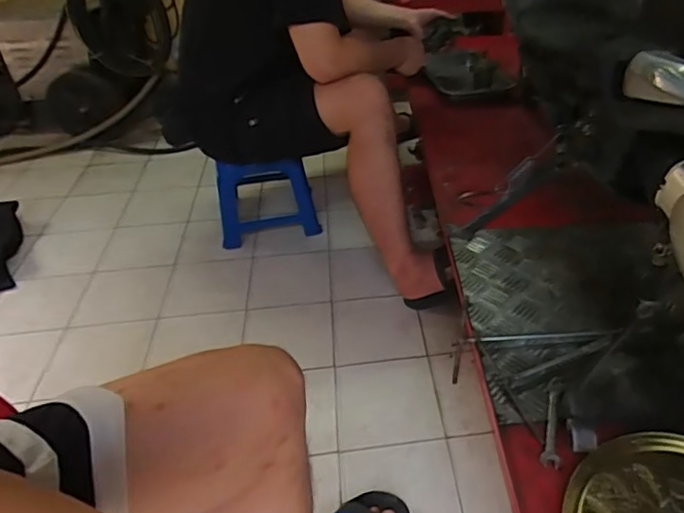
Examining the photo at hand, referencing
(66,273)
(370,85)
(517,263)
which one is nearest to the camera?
(517,263)

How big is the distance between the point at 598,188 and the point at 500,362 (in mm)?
506

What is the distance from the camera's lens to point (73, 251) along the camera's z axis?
162.7 cm

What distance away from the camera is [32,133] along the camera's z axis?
84.13 inches

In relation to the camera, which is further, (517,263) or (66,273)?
(66,273)

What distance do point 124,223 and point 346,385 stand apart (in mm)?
904

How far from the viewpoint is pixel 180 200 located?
176.3cm

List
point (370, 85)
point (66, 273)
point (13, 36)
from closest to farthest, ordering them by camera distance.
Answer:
point (370, 85) → point (66, 273) → point (13, 36)

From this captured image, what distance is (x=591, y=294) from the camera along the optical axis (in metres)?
0.823

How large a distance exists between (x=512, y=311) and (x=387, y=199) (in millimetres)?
466

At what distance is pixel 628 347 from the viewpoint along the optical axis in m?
0.738

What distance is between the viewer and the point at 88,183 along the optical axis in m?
1.903

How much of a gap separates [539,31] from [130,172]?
1.489 meters

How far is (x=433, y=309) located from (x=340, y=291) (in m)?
0.239

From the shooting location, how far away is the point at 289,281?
4.568 ft

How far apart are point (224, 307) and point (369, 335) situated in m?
0.357

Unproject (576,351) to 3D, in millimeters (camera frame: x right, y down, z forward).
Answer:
(327, 133, 738)

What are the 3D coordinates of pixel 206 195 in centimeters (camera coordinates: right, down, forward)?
(-41.1, -19.3, 176.9)

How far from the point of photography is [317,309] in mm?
1329

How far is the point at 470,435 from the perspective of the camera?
102.4cm

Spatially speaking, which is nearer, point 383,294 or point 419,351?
point 419,351

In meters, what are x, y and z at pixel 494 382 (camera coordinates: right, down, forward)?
(0.202, 0.165, 0.711)

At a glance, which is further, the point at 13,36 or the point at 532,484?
the point at 13,36
